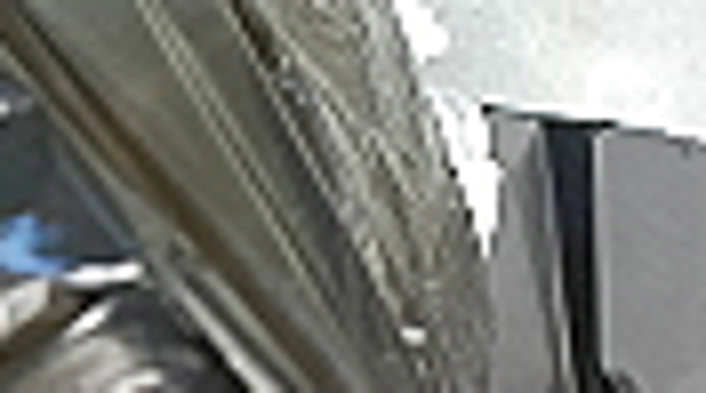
From this vantage point, how far off is the surface at [653, 244]? Measure in m. Return JSON.
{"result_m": 0.579}

How far is the surface at [509, 300] from where the picture was taken? Measure in m. Return JSON.
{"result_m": 0.558}

Find the distance between the surface at [605, 36] and the camera. Measure in m. Return JSON.
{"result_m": 0.944}

Tell me how much more distant the surface at [469, 68] is than the surface at [549, 196]. Measure in m. Return JSON.
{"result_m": 0.315}

Guess how far the surface at [589, 204] is from the lens. Measure in m. Return JSON.
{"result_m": 0.564}

